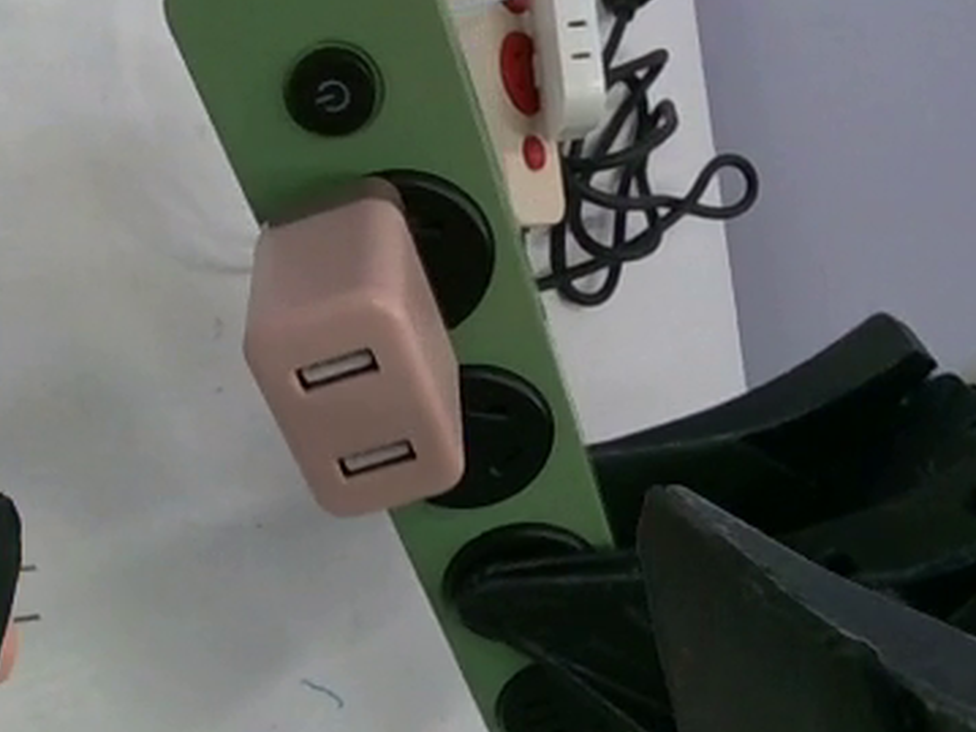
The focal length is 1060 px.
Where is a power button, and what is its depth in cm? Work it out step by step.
Position in the image: (324, 93)
Edge pixels: (284, 91), (381, 91)
Size in the image = 381 - 284 = 97 px
True size ≈ 1.7 cm
Depth = focal length · true size / size in the image = 1060 · 1.7 / 97 = 18.6 cm
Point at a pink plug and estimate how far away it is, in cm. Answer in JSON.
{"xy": [349, 382], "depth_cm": 16.3}
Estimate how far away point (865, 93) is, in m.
0.694
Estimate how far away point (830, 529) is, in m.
0.230
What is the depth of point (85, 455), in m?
0.305
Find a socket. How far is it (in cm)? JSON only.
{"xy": [447, 238], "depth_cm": 19.8}
